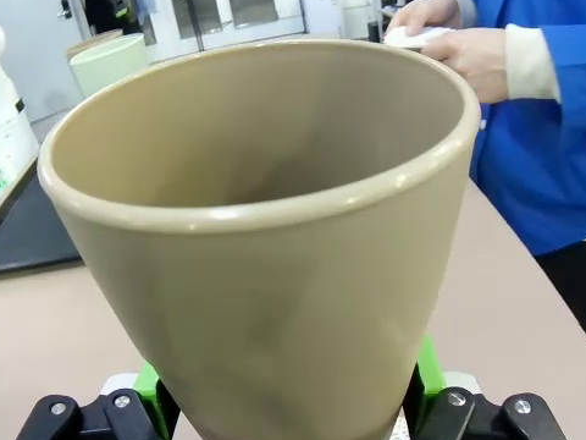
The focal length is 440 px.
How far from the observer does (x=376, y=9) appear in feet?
11.894

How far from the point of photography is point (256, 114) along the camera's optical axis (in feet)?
0.383

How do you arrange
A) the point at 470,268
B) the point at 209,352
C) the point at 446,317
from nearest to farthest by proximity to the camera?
the point at 209,352 < the point at 446,317 < the point at 470,268

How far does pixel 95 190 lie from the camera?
0.092 meters

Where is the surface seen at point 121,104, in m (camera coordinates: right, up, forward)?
(-0.041, 0.027, 0.098)

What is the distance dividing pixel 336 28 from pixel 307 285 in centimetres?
421.3

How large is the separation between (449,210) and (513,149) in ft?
1.622

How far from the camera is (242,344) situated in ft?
0.225

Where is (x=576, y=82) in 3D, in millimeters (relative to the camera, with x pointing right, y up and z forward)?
(256, 122, 329)

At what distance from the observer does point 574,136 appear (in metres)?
0.391

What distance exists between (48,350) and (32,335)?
3.0 centimetres

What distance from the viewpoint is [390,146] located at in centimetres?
10.6

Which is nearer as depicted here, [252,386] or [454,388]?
[252,386]

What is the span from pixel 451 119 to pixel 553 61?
34.5cm

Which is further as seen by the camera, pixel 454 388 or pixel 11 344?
pixel 11 344

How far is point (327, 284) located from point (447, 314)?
0.242 meters

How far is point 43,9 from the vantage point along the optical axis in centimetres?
334.2

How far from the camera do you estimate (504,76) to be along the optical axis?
1.209 feet

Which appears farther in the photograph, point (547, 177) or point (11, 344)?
point (547, 177)

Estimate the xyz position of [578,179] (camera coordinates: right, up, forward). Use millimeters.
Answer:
(314, 44, 417)

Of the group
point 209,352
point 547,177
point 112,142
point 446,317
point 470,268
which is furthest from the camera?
point 547,177

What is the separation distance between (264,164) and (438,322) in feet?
0.654

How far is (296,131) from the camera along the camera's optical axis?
0.119 m
